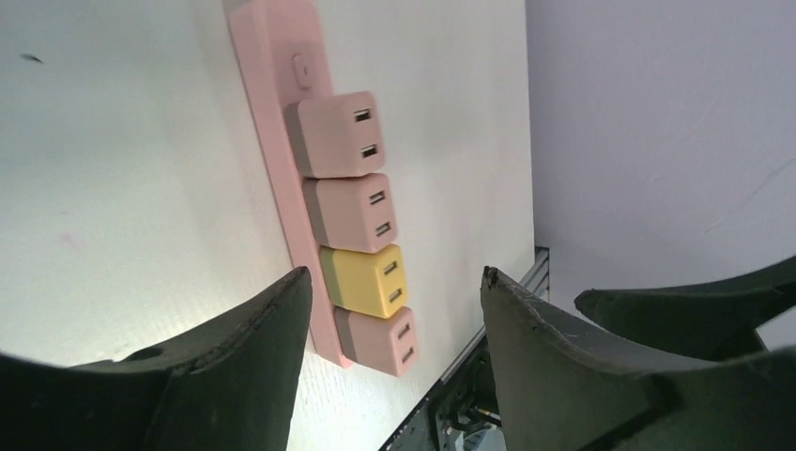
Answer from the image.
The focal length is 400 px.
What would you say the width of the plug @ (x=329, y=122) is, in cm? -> 4.9 cm
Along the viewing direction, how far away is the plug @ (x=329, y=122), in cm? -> 19.9 cm
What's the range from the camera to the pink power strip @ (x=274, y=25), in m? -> 0.208 m
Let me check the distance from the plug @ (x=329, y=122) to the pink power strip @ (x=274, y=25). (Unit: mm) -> 62 mm
